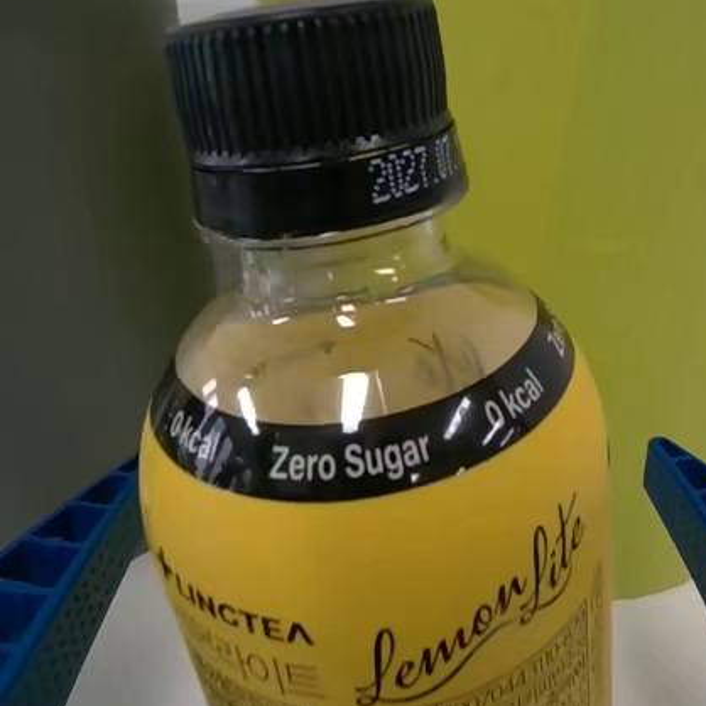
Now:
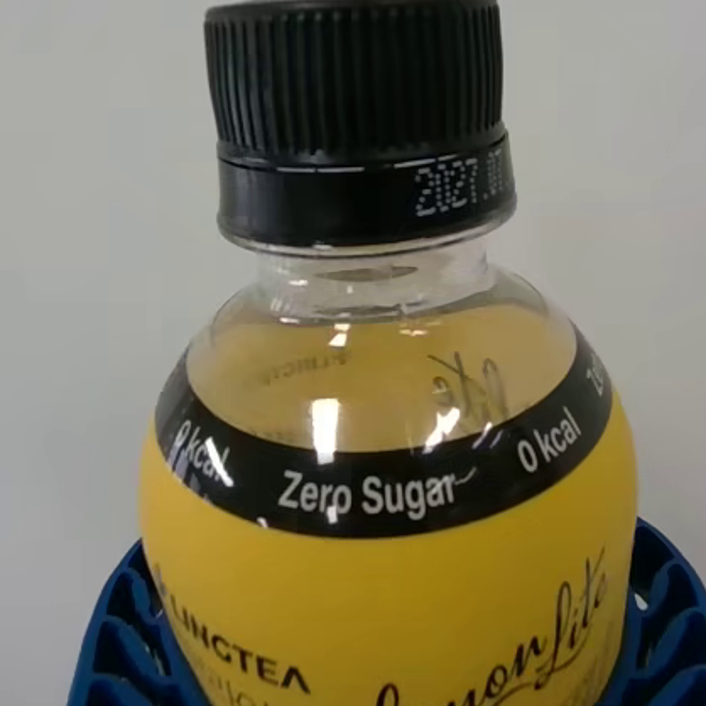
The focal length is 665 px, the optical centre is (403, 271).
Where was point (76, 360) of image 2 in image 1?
out of view
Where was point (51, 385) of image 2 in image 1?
out of view
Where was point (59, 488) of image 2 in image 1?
out of view
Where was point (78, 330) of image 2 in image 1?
out of view
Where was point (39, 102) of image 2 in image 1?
out of view
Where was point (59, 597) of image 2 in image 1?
out of view
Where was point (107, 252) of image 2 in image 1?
out of view
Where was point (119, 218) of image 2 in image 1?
out of view
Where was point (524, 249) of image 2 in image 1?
out of view
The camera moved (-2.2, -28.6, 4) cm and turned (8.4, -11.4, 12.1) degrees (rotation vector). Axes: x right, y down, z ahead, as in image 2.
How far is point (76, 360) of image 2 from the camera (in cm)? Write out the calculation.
Same point in image 1: out of view, so can't triangulate
Depth by eye ≈ 32.3 cm
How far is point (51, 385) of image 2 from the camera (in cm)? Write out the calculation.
Same point in image 1: out of view, so can't triangulate
Depth by eye ≈ 32.5 cm
